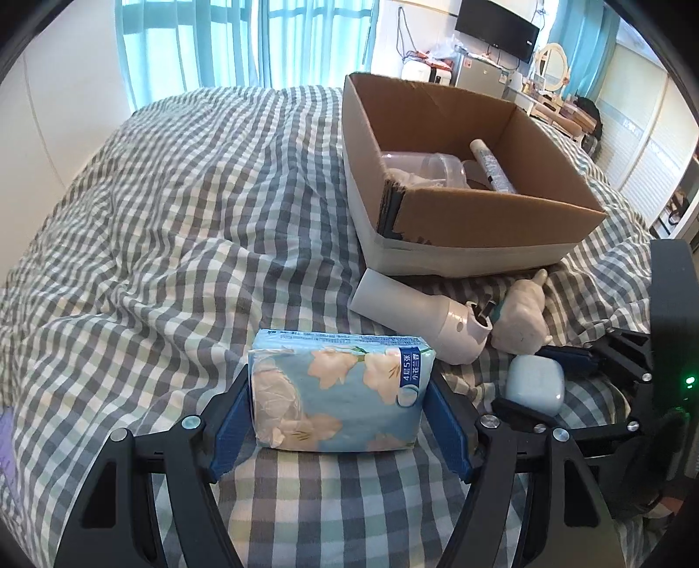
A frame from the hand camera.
Q1. Camera-to-grey-checked bedspread at pixel (174, 219) range?
A1. 21 cm

Q2. So is point (484, 285) further from the camera than 30 cm, would you say? Return a boolean.
A2. false

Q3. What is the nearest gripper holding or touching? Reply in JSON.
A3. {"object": "tissue pack", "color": "light blue", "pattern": "pale flowers"}

Q4. I'm wondering how far the grey-checked bedspread at pixel (174, 219) is from the blue floral tissue pack at pixel (336, 393).
A4. 22 cm

Q5. Along the viewing direction, how far away is the blue floral tissue pack at pixel (336, 393)?
A5. 10 cm

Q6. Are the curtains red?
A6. No, they're light blue.

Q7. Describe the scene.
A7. A black gripper has its jaws around a floral pack on a bed with a checked cover, and a second robotic gripper is at the right with a small pale blue object. An open box sits on the bed, with a white cylindrical item and a small pale figure in front of it. Blue curtains, a dark screen and a round mirror are in the background.

